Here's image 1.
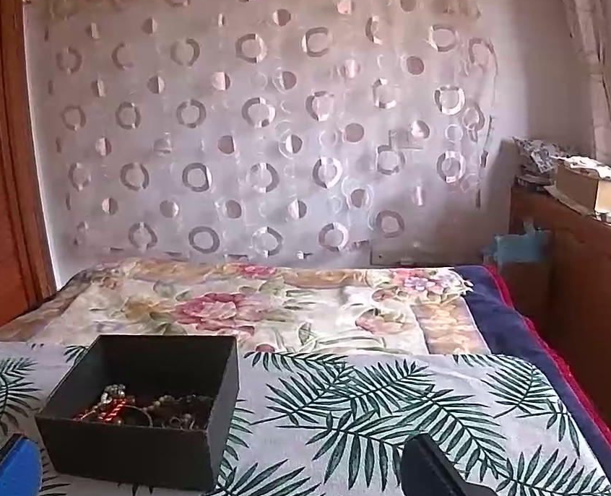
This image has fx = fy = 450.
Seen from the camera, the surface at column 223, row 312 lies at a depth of 1.2 m.
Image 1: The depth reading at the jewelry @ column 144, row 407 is 0.3 m.
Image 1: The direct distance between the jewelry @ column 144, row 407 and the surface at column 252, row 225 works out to 1.9 m.
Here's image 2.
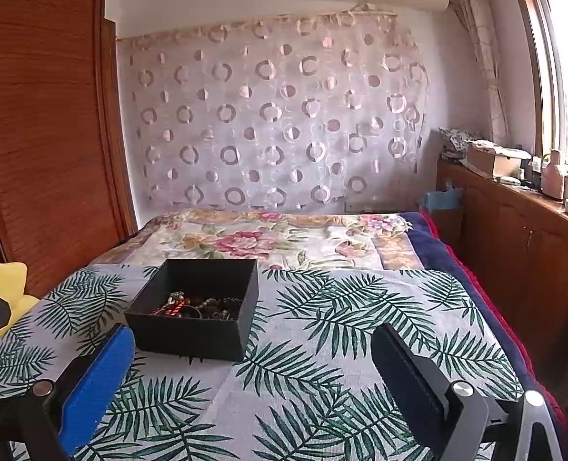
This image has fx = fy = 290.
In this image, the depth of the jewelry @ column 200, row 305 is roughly 0.4 m.
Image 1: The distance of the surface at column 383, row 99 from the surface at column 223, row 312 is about 1.4 m.
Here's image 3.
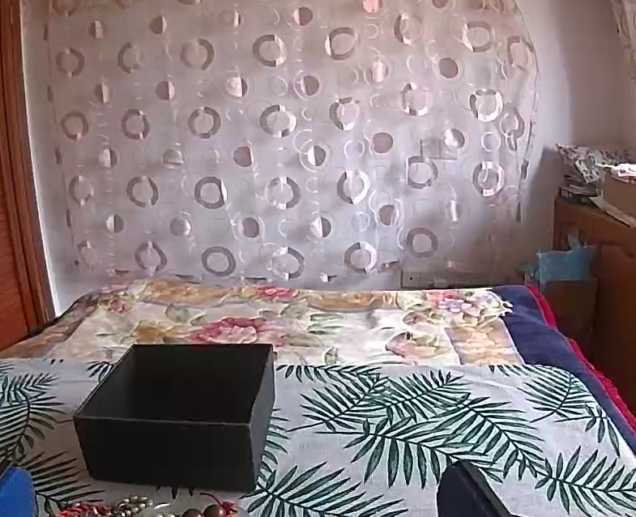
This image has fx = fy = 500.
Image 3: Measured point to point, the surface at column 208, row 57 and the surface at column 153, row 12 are 0.4 m apart.
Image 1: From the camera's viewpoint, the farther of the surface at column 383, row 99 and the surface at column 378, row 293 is the surface at column 383, row 99.
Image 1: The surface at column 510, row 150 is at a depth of 2.1 m.
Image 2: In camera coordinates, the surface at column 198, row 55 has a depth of 1.9 m.
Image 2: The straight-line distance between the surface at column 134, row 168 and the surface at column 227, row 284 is 2.2 m.
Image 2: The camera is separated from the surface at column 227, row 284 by 0.4 m.
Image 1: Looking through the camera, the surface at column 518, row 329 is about 1.1 m away.
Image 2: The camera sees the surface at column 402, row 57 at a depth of 1.8 m.
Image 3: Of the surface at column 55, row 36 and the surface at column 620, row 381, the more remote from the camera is the surface at column 55, row 36.
